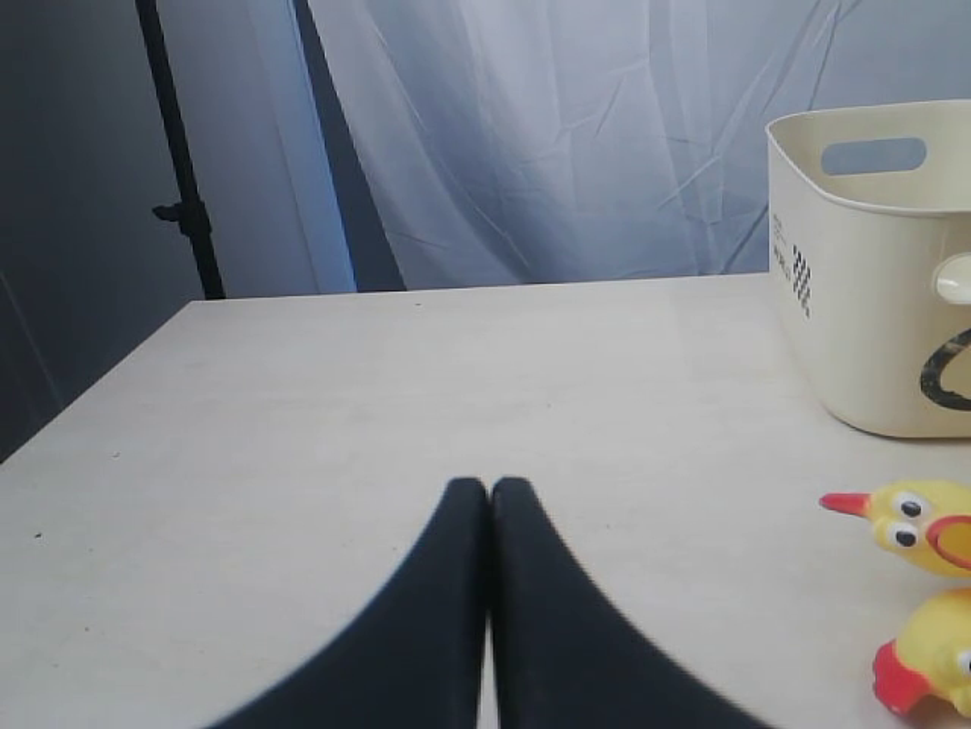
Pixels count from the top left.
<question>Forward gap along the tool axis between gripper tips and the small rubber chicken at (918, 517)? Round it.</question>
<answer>~0.14 metres</answer>
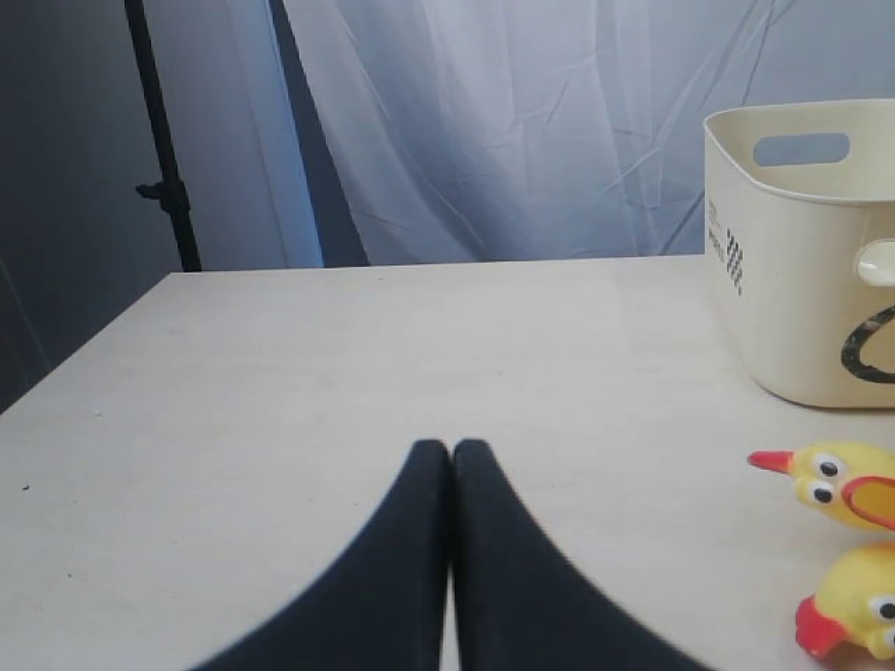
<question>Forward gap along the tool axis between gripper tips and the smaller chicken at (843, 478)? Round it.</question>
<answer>~0.14 metres</answer>
